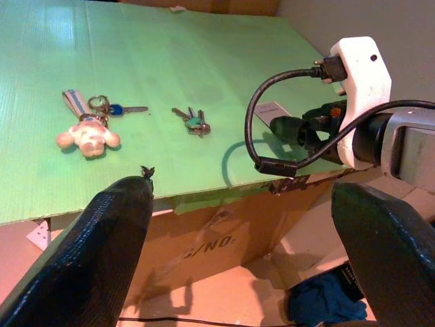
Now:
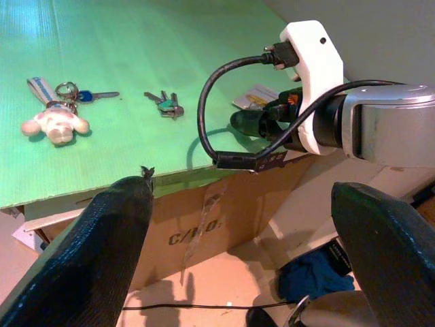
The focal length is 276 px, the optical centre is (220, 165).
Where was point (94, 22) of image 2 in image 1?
[125, 37]
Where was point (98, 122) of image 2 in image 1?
[127, 137]
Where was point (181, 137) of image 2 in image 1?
[208, 155]
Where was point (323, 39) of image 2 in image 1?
moved
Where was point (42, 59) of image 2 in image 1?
[76, 72]
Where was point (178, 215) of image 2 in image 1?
[194, 230]
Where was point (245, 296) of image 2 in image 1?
[254, 315]
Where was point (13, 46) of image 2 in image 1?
[50, 58]
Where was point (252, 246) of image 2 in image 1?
[263, 264]
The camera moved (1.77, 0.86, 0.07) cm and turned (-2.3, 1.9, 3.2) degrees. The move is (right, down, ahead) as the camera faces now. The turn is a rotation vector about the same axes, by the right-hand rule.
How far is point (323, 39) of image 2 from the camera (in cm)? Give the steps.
In image 1: it moved, so can't triangulate
Estimated depth: about 22.8 cm
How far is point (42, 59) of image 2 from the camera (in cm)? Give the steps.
In image 1: (76, 72)
Lens distortion: small
With the camera's turn undone = (76, 72) rotated by (2.3, -1.9, -3.2) degrees = (57, 66)
Disparity in x = 57 - 42 = 15 px
Pixels from centre = 57 - 220 = -163 px
Depth = (focal length * move right - pixels from centre * move ahead) / disparity = (276 * 1.77 - (-163) * 0.07) / 15 = (488.52 - (-11.41)) / 15 = 499.93 / 15 = 33.3 cm
